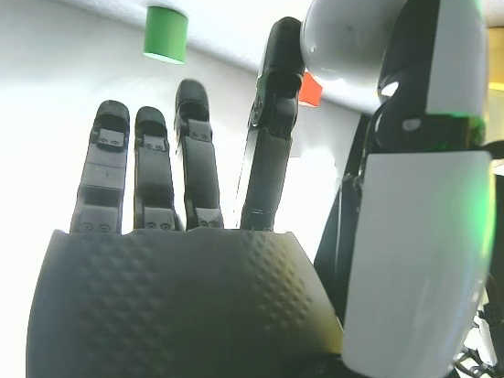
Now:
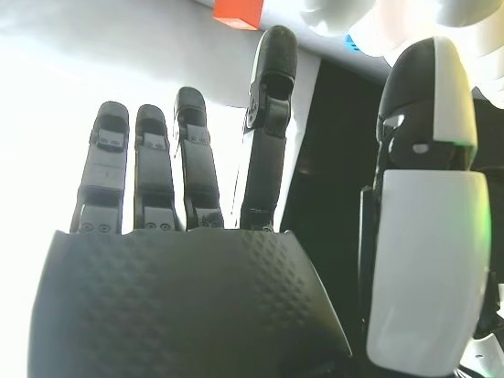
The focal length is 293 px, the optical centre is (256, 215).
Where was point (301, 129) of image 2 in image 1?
[339, 175]
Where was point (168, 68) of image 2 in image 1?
[239, 125]
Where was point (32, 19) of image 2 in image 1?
[147, 91]
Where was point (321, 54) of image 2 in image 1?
[361, 111]
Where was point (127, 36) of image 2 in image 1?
[212, 101]
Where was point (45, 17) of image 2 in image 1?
[156, 89]
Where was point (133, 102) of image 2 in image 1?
hidden
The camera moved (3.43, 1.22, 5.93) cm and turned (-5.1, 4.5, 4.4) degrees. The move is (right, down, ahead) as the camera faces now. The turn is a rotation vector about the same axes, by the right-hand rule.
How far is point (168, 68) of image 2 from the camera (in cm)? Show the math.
In image 1: (239, 125)
Lens distortion: small
Corrected for the turn = (239, 125) rotated by (5.1, -4.5, -4.4) degrees = (207, 97)
Disparity in x = 207 - 168 = 39 px
Pixels from centre = 207 - 256 = -49 px
Depth = (focal length * move right - pixels from centre * move ahead) / disparity = (293 * 3.43 - (-49) * 5.93) / 39 = (1004.99 - (-290.57)) / 39 = 1295.56 / 39 = 33.2 cm
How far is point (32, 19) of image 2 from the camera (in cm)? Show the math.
In image 1: (147, 91)
Lens distortion: too large to triangulate
Depth by eye: about 22.7 cm
